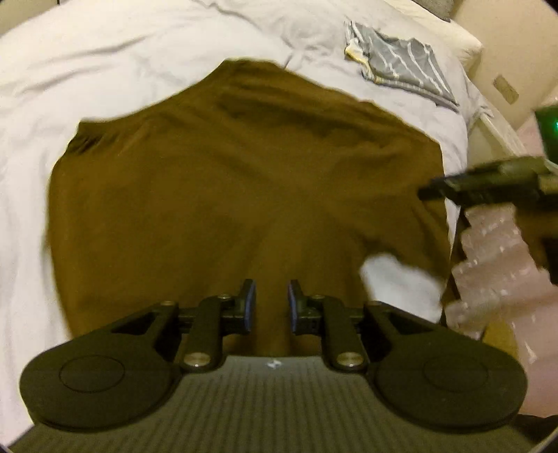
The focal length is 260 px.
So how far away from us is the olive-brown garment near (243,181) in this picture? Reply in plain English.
Estimated at 24.8 cm.
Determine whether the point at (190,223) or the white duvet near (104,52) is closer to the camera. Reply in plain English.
Closer: the point at (190,223)
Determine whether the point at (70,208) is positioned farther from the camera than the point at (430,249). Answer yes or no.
no
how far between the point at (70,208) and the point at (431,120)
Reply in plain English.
They're about 62.7 cm apart.
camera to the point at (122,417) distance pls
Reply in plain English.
About 3.7 cm from the camera.
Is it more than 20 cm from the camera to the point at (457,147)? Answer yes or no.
yes
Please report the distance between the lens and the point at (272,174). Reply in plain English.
Somewhere near 25.8 cm.
